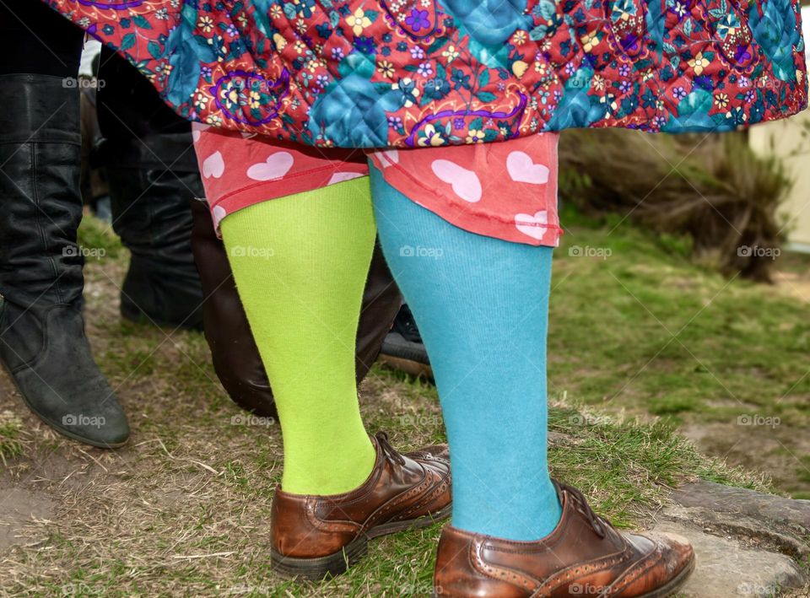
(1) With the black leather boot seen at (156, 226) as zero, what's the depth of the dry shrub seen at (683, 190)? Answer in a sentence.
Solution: The dry shrub seen at (683, 190) is 173 cm farther back.
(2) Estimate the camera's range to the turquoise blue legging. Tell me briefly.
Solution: Estimated at 119 cm.
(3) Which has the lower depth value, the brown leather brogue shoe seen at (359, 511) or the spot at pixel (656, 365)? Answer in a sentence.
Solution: The brown leather brogue shoe seen at (359, 511) is nearer.
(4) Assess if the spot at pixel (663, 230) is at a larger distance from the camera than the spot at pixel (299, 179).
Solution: yep
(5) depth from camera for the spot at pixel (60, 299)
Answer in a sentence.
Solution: The spot at pixel (60, 299) sits about 177 cm away.
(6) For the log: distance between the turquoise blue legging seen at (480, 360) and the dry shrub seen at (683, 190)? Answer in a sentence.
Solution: I'd say 296 cm.
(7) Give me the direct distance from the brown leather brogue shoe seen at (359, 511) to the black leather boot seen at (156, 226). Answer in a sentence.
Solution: That's roughly 102 cm.
